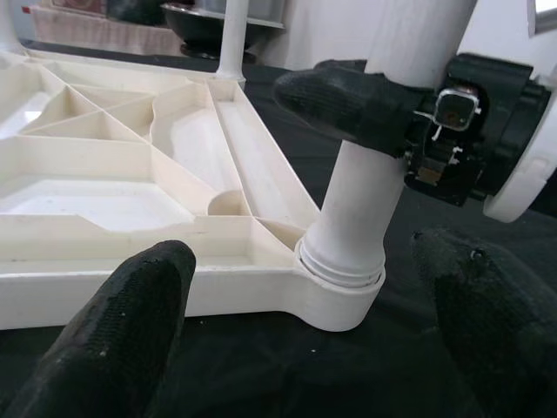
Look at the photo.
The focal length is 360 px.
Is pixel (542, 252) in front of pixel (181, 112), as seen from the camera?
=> yes
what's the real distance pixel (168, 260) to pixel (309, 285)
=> 10.1 cm
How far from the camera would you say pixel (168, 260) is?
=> 8.5 cm
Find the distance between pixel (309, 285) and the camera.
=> 17.4 cm
